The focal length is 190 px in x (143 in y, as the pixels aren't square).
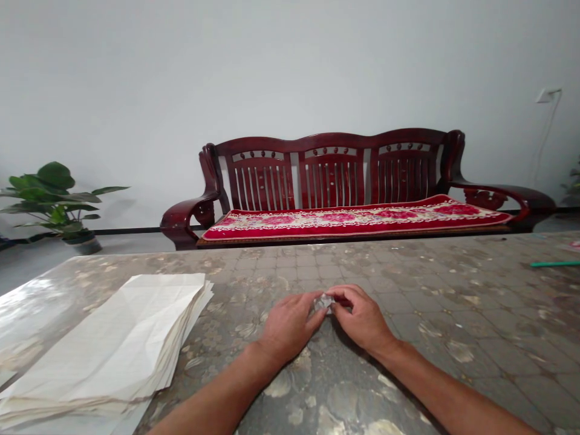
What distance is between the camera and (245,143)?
4.164ft

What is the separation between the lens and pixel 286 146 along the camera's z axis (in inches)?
49.70

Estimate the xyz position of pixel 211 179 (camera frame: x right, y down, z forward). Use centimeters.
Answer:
(-53.4, -34.6, 131.6)

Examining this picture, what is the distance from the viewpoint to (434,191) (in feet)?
4.399

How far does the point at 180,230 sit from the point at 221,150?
0.797 m

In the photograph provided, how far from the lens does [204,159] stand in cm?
125.7

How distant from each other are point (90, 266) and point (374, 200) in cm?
150.6

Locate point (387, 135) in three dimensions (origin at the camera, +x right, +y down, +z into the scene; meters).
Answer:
(0.651, -0.723, 1.232)

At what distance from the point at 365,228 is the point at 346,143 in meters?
0.789

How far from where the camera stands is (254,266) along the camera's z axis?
0.547m

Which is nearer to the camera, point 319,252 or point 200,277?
point 200,277

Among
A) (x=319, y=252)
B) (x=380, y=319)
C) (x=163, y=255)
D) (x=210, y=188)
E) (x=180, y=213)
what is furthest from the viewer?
(x=210, y=188)

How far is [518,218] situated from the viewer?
2.900 ft

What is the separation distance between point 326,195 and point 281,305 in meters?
1.158

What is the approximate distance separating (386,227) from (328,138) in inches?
33.19

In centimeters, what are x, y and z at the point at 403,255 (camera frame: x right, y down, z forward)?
(32.8, 14.6, 54.4)

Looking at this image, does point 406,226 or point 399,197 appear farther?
point 399,197

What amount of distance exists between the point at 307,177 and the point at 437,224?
85.4 centimetres

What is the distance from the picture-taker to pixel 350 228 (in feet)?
3.117

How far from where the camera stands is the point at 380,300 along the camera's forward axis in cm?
40.3

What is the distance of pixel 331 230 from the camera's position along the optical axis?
3.095 feet

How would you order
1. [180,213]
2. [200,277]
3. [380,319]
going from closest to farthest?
[380,319] < [200,277] < [180,213]

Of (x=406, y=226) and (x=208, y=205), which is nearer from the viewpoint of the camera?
(x=406, y=226)
